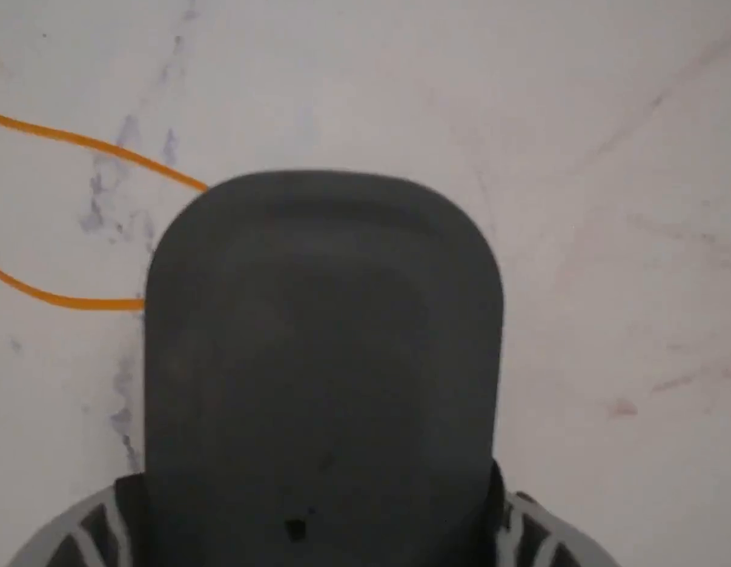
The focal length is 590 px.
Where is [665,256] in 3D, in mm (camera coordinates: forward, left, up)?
(117, -60, 6)

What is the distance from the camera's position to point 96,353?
0.117 meters

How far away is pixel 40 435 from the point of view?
11.9 cm

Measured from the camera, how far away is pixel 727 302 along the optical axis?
0.388ft

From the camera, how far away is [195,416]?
0.307ft

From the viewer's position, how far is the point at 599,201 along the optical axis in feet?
0.382

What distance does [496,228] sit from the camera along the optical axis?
11.7 centimetres

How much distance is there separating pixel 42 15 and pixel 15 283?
5.5 centimetres

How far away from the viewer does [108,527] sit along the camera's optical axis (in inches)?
3.52

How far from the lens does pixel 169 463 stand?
0.311 feet

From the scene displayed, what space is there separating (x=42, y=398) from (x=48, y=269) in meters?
0.028

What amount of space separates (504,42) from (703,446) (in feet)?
0.301

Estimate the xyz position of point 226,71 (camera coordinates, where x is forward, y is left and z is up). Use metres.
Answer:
(0.113, 0.026, 0.041)

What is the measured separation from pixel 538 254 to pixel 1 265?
11.0cm

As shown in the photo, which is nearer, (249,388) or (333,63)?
(249,388)

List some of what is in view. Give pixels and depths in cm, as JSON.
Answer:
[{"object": "eraser", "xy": [320, 410], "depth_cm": 9.3}]
